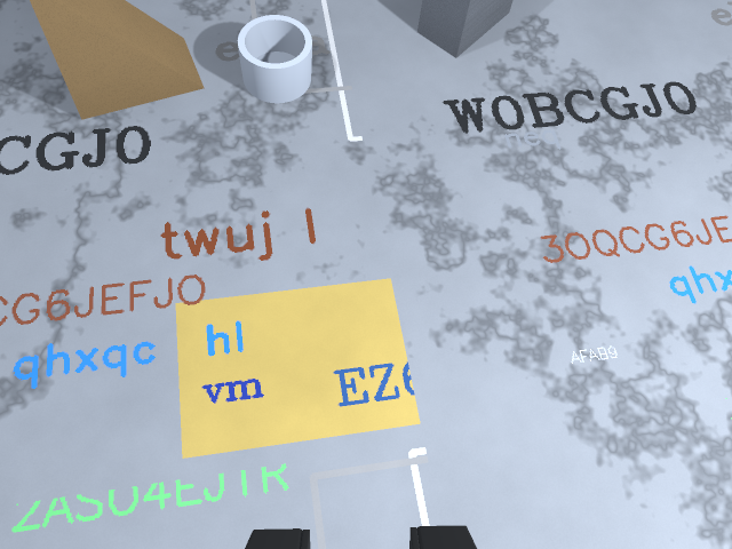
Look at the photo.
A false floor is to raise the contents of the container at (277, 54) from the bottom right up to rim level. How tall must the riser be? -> 3 centimetres
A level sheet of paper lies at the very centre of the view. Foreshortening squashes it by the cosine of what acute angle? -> 28 degrees
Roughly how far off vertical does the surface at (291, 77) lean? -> 1 degree
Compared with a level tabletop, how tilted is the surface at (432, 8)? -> 90 degrees
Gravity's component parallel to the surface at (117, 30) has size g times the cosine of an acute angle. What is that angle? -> 38 degrees
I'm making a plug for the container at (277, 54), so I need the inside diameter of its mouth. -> 4 centimetres
